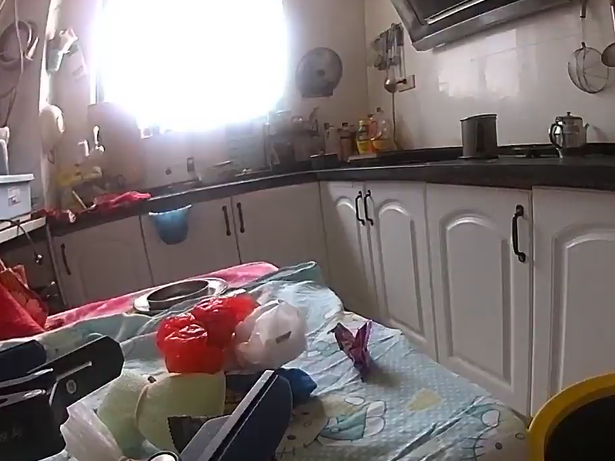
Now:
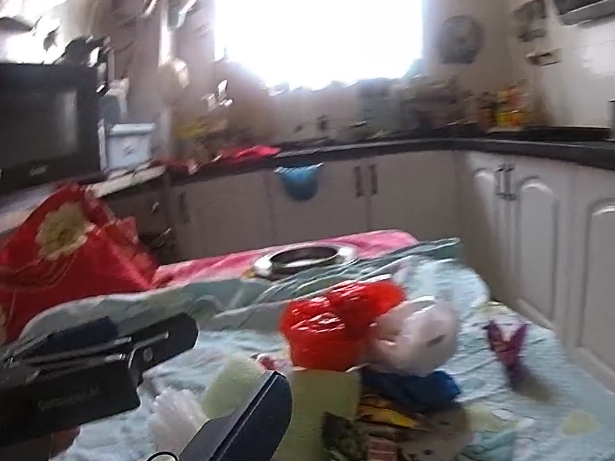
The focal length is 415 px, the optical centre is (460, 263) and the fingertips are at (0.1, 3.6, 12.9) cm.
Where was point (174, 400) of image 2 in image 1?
[83, 422]
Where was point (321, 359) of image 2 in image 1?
[191, 364]
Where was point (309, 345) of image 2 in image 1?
[180, 352]
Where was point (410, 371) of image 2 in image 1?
[264, 366]
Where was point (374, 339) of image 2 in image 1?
[235, 345]
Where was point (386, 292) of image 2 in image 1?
[242, 304]
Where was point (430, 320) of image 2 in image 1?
[277, 319]
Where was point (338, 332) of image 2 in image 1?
[202, 339]
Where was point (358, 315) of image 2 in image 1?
[219, 324]
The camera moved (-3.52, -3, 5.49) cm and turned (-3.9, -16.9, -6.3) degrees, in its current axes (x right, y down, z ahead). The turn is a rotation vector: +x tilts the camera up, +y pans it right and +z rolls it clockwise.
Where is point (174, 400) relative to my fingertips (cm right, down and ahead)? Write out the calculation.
Match in image 1: (83, 422)
Lens distortion: too large to triangulate
Estimated depth: about 23.5 cm
Right of the camera: about -20.7 cm
Down from the camera: about 9.9 cm
Offset = (right, down, depth) - fingertips = (-20.7, 9.9, 23.5) - (0.1, 3.6, 12.9) = (-20.8, 6.3, 10.6) cm
Would the fingertips close on that exact spot? no
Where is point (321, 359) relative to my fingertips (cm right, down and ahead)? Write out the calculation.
Match in image 1: (191, 364)
Lens distortion: too large to triangulate
Estimated depth: about 29.8 cm
Right of the camera: about -10.6 cm
Down from the camera: about 7.3 cm
Offset = (right, down, depth) - fingertips = (-10.6, 7.3, 29.8) - (0.1, 3.6, 12.9) = (-10.7, 3.7, 16.9) cm
Would the fingertips close on that exact spot? no
